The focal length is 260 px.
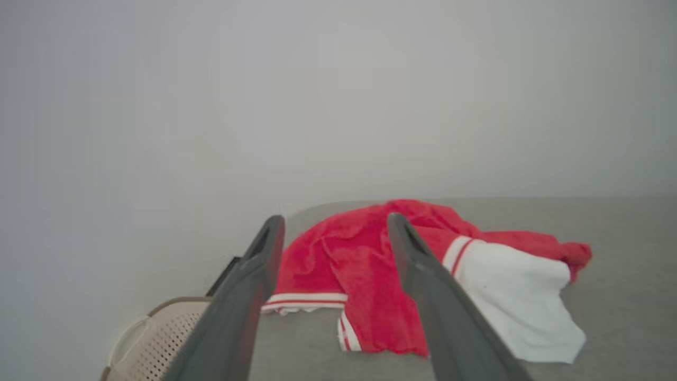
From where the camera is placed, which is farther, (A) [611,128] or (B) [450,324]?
(A) [611,128]

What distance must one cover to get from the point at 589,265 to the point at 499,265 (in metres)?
0.133

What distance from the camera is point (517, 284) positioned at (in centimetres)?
22.0

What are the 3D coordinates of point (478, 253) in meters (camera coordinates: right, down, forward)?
(0.131, 0.066, 0.237)

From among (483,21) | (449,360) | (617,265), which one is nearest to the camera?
(449,360)

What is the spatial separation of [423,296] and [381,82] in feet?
1.517

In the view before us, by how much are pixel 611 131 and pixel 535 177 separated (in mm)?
142

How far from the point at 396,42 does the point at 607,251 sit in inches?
16.13

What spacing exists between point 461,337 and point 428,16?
1.595 feet

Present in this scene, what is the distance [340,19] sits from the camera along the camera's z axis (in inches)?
17.39

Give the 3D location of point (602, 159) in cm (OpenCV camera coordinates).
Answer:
(49.8, -4.2, 46.4)

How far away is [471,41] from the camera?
42.2cm

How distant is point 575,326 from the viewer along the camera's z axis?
8.17 inches

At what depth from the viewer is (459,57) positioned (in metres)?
0.437

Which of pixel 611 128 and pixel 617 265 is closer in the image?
pixel 617 265

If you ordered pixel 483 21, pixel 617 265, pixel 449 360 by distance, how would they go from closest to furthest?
pixel 449 360, pixel 617 265, pixel 483 21

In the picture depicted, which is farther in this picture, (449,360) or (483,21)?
(483,21)

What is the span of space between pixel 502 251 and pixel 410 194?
0.346m

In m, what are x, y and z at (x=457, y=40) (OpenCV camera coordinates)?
(0.201, -0.235, 0.425)

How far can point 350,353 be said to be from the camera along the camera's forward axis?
24.4cm

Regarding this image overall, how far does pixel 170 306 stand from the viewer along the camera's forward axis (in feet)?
2.216

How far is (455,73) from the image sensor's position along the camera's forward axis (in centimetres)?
45.0

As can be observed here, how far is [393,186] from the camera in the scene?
0.575 metres
